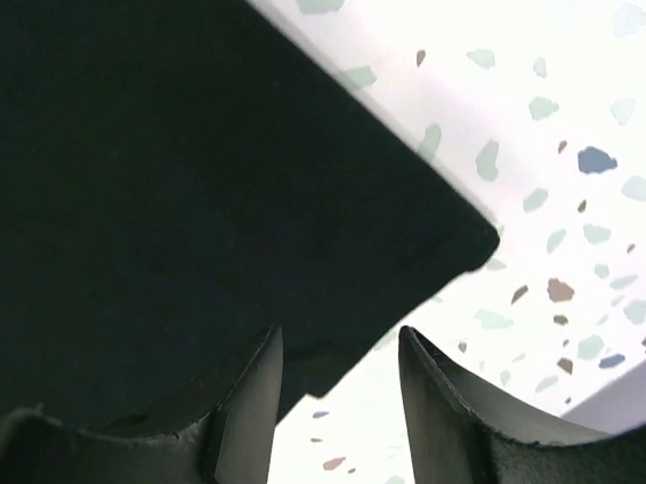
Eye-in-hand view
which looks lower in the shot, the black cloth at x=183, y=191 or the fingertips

The fingertips

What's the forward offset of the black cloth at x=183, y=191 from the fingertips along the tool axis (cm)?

6.1

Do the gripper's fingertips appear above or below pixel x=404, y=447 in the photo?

Above

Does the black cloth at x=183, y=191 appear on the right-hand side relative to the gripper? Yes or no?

No

